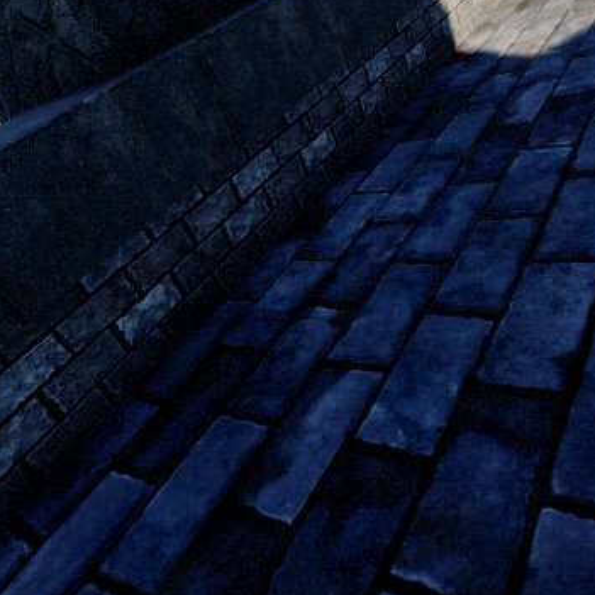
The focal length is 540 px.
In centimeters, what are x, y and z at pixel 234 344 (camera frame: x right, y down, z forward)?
(-27, 21, 234)

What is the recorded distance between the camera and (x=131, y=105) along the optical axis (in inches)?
88.9

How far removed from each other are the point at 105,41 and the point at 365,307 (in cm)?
166

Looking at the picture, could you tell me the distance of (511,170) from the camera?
2.61m

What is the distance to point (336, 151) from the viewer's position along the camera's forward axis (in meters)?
3.40

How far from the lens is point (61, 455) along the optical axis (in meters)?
2.10

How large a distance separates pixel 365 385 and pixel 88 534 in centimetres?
101

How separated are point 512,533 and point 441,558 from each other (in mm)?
176

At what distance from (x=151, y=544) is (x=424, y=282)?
134 cm

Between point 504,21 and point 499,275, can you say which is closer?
point 499,275

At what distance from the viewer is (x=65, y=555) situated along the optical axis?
1.72 meters

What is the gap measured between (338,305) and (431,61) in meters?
2.96

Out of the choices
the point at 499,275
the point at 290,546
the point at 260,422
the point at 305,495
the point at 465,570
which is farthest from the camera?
the point at 499,275

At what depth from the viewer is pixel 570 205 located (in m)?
2.19

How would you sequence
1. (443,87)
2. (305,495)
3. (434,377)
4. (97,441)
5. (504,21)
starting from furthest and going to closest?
1. (504,21)
2. (443,87)
3. (97,441)
4. (434,377)
5. (305,495)

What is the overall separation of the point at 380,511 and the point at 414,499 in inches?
3.8

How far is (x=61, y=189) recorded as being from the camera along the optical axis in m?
2.05

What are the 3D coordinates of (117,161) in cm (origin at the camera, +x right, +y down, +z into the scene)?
(-73, -55, 222)

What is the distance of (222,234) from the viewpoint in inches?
106

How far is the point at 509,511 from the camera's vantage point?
1.30 metres

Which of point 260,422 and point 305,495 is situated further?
point 260,422

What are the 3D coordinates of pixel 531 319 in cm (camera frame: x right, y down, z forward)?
(77, 7, 177)

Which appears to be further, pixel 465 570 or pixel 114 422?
pixel 114 422
